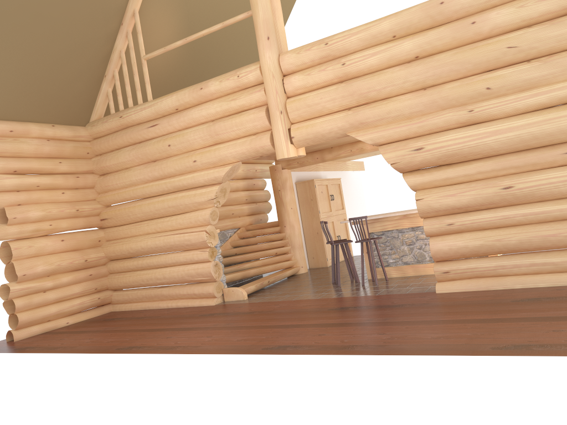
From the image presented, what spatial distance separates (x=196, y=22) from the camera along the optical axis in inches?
494

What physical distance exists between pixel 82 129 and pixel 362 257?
7098 mm

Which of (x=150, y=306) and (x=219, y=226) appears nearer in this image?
(x=150, y=306)

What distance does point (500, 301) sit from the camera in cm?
645

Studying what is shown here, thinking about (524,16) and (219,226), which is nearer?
(524,16)

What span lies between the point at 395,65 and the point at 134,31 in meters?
6.39

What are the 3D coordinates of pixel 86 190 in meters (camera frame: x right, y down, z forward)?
(-4.55, -0.51, 11.36)

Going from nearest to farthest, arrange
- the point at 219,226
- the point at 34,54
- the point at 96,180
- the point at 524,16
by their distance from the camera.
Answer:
the point at 524,16, the point at 34,54, the point at 96,180, the point at 219,226

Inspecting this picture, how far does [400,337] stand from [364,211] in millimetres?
12411

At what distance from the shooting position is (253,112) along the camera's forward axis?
9191 millimetres

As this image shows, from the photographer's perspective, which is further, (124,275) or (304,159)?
(304,159)

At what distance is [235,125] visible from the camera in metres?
9.41

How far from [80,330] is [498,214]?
7847mm

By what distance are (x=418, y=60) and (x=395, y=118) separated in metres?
0.96

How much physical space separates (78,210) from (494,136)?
8675 millimetres

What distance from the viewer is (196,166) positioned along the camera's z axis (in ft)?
32.8

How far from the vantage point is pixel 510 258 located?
7.20 meters

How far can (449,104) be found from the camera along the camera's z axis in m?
7.45

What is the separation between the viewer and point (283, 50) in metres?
9.17

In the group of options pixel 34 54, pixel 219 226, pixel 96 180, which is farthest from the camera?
pixel 219 226

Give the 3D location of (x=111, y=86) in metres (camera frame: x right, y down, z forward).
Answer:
(-3.98, -2.92, 11.34)

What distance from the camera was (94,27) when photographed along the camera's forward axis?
10398 millimetres

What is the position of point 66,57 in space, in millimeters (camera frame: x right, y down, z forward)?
(-4535, -3241, 10246)
